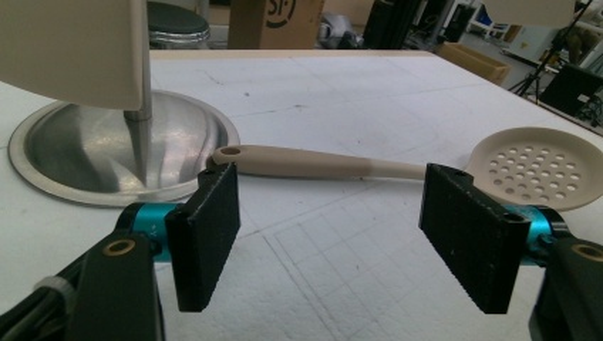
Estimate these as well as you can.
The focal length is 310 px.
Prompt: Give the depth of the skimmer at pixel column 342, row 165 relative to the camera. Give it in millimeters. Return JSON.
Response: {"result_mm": 240}

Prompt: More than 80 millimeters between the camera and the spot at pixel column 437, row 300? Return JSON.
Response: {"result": true}

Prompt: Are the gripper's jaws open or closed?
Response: Open

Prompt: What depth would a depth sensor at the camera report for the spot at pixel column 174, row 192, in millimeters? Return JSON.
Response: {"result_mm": 198}

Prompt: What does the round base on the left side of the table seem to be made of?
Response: Shiny metal, likely stainless steel

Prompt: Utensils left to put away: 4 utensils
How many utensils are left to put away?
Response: 4 utensils

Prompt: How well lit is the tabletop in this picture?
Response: The tabletop is evenly and fairly brightly lit, with only soft shadows.

